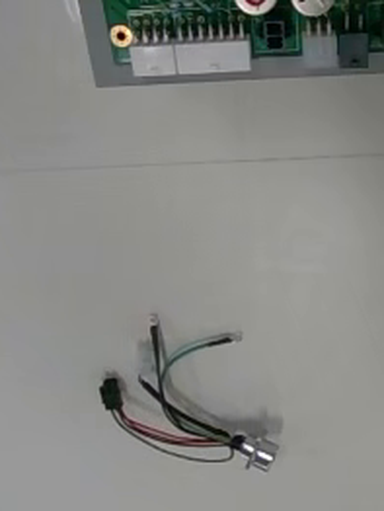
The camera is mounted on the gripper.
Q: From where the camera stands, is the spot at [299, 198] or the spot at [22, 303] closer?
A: The spot at [299, 198] is nearer.
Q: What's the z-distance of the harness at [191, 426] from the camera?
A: Roughly 69.9 centimeters from the viewpoint.
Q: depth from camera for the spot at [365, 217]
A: The depth is 55.3 centimeters.
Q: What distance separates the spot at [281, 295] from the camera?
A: Depth: 60.5 centimeters.
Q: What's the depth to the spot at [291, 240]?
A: Depth: 57.1 centimeters.
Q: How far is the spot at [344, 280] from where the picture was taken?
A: About 59.0 centimeters from the camera.
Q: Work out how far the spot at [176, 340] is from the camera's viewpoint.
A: It's about 64.3 centimeters away.
